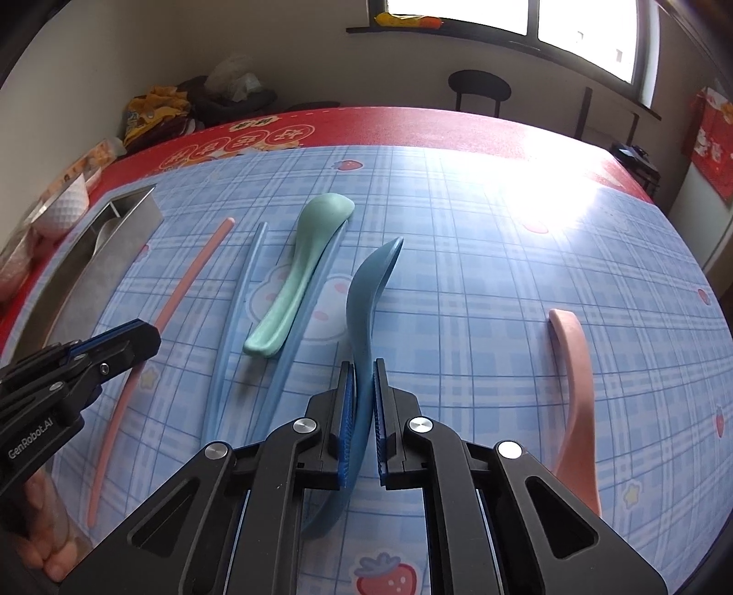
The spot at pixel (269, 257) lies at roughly 7.1 inches from the camera.
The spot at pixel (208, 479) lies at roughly 2.1 inches from the camera.
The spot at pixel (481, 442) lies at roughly 4.1 inches from the camera.
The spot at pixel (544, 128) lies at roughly 34.1 inches from the camera.
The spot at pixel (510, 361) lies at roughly 5.0 inches from the camera.
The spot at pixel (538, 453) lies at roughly 3.8 inches from the camera.
